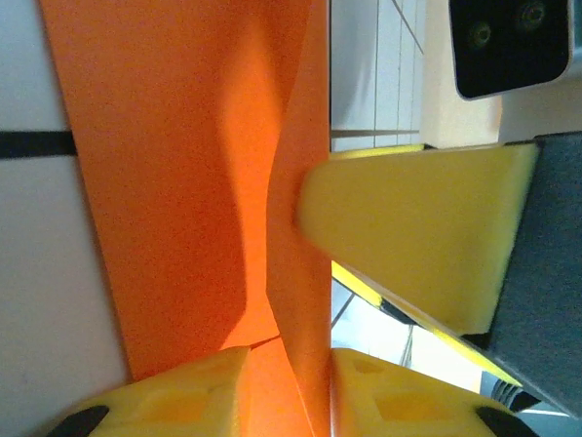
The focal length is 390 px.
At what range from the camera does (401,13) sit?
33.7cm

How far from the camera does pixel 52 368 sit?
61 millimetres

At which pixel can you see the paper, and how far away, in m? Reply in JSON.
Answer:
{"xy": [177, 165], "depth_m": 0.084}

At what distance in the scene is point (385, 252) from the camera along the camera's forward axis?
68mm

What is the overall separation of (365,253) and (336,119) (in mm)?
133

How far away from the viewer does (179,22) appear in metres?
0.081

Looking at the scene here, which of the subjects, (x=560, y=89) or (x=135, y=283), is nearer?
(x=135, y=283)

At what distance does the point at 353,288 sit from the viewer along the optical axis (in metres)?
0.134

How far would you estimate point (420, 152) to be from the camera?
67mm

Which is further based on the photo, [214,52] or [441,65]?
[441,65]

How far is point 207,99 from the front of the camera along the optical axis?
3.58 inches

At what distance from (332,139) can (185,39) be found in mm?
113

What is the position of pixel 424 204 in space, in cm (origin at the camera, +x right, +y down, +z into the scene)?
(2.3, -0.2, 6.5)

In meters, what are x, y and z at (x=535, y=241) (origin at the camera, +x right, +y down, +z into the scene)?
(0.040, 0.004, 0.063)

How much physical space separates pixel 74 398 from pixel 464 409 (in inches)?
2.63

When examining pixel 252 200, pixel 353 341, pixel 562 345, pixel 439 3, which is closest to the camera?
pixel 562 345

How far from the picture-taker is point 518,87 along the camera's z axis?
0.415 feet

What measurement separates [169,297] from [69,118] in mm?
42
